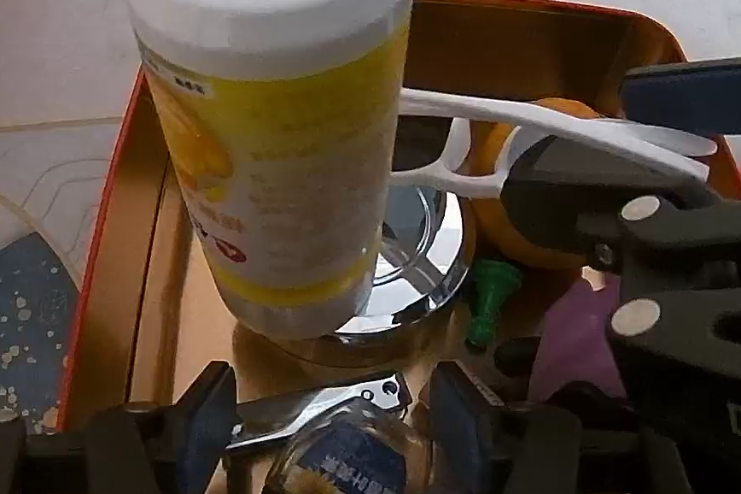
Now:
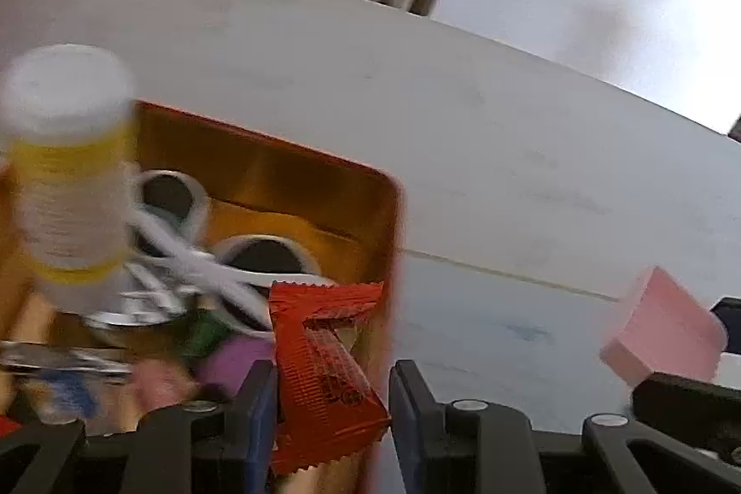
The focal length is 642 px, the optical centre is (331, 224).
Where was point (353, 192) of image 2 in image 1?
[598, 49]
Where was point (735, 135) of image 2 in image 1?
out of view
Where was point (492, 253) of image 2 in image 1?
hidden
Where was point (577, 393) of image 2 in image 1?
out of view
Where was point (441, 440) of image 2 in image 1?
on the gripper
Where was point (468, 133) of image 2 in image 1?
out of view
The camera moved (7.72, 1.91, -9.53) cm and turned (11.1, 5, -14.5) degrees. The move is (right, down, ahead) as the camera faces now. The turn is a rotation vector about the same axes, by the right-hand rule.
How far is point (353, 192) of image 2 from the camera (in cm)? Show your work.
Match in image 1: (598, 49)
Lens distortion: too large to triangulate
Depth ≈ 33.0 cm
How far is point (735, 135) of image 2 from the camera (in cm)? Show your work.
Match in image 1: out of view, so can't triangulate
Depth ≈ 247.4 cm
